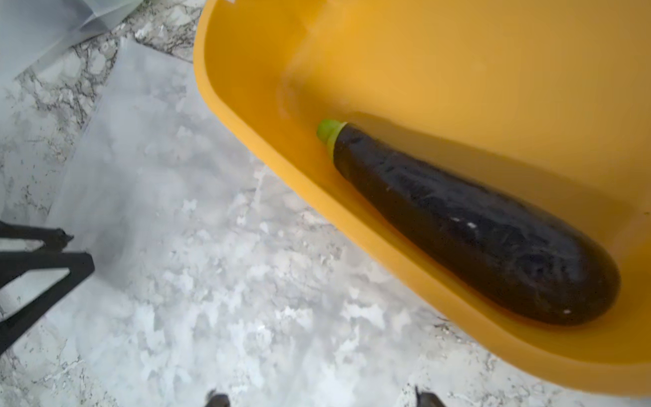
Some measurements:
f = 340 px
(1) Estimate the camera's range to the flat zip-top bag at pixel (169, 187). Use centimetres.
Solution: 26.9 cm from the camera.
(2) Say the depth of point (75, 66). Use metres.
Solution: It's roughly 0.353 m from the lens.
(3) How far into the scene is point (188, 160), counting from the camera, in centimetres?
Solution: Roughly 26.7 cm from the viewpoint.
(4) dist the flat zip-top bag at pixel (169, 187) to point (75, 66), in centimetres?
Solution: They're about 20.4 cm apart.
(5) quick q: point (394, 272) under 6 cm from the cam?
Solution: nope
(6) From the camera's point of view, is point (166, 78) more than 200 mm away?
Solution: yep
